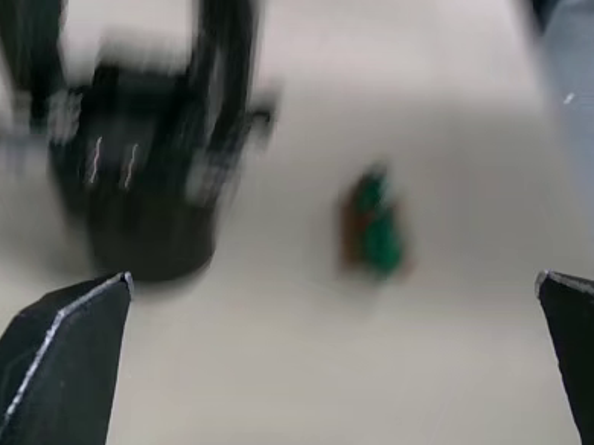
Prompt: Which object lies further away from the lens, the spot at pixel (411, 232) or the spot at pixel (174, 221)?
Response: spot at pixel (411, 232)

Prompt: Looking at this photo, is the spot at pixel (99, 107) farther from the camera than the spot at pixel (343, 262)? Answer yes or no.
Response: No.

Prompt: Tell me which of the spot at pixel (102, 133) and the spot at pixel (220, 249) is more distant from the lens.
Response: spot at pixel (220, 249)

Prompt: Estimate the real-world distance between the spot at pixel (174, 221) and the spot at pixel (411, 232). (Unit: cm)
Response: 10.3

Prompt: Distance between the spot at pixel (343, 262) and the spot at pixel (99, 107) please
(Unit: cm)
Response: 10.4

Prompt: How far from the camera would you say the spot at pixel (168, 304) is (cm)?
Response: 20.7

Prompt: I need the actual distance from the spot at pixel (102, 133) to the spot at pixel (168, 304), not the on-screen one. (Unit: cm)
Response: 7.0

